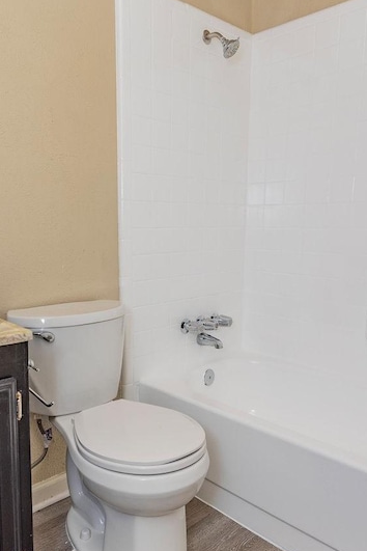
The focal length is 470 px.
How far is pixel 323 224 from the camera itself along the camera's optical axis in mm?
2257

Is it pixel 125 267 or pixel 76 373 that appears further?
pixel 125 267

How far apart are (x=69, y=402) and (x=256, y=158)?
159cm

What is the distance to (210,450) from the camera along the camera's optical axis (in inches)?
71.7

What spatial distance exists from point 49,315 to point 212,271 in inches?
41.8

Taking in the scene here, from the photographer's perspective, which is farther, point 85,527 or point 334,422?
point 334,422

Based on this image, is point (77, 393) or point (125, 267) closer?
point (77, 393)

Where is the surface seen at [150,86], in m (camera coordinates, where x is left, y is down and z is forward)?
(0.14, -0.80, 2.04)

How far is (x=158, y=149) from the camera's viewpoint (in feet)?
6.87

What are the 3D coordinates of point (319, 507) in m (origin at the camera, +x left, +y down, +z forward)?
(-0.43, 0.74, 1.49)

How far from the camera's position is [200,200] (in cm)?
231

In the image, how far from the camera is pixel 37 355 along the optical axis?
153 cm

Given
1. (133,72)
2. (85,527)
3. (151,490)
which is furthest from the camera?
(133,72)

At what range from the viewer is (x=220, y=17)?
2.31 metres

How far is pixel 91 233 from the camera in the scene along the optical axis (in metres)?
1.88

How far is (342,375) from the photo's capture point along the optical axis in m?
2.22

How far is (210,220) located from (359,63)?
0.92 m

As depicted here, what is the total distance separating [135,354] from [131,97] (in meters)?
1.09

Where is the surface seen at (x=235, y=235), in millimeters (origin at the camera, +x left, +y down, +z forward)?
(-271, -210, 2528)

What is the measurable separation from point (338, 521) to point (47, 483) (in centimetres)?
108

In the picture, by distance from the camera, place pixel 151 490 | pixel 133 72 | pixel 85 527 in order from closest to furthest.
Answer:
1. pixel 151 490
2. pixel 85 527
3. pixel 133 72

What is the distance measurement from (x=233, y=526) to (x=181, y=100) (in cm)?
179

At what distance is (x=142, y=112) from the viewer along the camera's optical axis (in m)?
2.02
